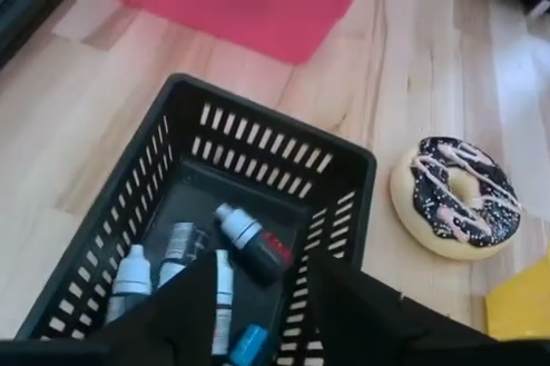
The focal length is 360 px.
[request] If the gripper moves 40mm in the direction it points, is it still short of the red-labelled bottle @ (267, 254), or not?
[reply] yes
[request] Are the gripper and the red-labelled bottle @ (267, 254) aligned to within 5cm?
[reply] yes
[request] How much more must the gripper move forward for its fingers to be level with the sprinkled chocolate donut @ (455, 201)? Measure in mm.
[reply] That'd be 108mm.
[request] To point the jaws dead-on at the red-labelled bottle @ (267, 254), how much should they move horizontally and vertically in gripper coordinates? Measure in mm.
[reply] Move 7mm to the right and 33mm down.
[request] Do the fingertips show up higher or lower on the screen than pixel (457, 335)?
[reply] In the photo, the fingertips appear higher than pixel (457, 335).
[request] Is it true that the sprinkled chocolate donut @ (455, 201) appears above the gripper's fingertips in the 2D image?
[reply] Yes.
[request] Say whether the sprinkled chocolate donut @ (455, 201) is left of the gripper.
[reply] no
